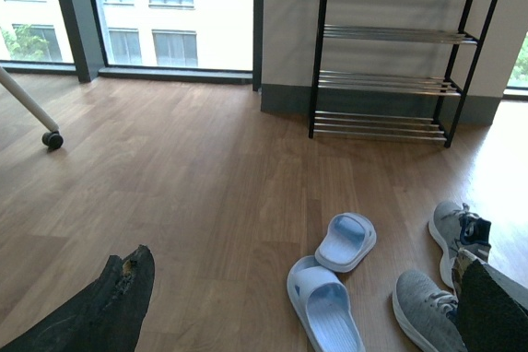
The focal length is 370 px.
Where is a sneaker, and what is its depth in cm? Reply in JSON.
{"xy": [456, 228], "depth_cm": 75.5}
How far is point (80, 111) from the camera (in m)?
1.470
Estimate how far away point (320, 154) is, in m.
1.177
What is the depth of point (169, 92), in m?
1.654
